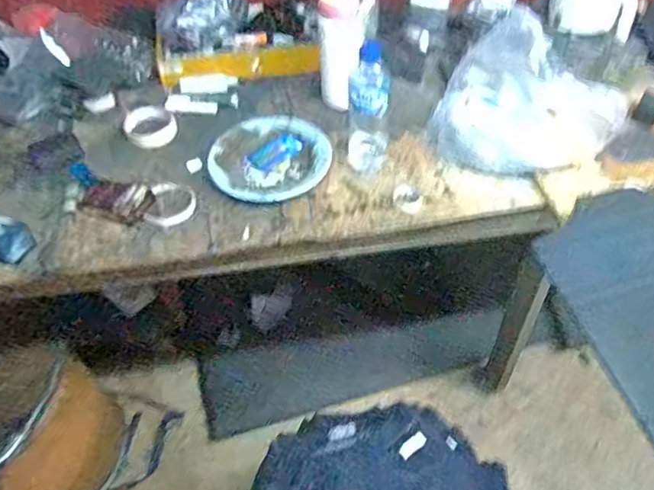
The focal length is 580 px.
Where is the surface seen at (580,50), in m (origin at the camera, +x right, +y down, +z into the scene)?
(0.533, -0.411, 1.151)

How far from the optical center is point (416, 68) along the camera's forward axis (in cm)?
113.0

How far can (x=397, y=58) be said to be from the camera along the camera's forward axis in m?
1.132

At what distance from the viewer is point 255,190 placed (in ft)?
3.103

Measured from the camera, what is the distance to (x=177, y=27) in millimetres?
1085

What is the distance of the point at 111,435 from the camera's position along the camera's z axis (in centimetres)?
148.5

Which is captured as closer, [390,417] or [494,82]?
[494,82]

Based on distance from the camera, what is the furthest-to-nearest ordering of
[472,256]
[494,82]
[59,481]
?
[472,256] > [59,481] > [494,82]

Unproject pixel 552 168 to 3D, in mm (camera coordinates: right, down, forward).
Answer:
(383, -130, 943)

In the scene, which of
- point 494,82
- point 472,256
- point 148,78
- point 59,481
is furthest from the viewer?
point 472,256

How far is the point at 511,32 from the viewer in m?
0.912

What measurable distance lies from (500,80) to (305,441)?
0.736 m

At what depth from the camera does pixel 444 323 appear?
1639 millimetres

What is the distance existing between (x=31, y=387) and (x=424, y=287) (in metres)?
0.968

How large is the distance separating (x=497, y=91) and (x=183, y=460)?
1177 mm

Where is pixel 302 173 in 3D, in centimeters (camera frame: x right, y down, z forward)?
(-3.7, -11.9, 97.2)

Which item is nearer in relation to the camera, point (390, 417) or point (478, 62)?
point (478, 62)

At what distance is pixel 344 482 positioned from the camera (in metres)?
1.082

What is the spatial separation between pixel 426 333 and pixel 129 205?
985mm

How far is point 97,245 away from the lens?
89.4 centimetres

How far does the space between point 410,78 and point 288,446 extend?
742mm

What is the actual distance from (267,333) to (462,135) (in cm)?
89.7

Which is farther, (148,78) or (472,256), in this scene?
(472,256)
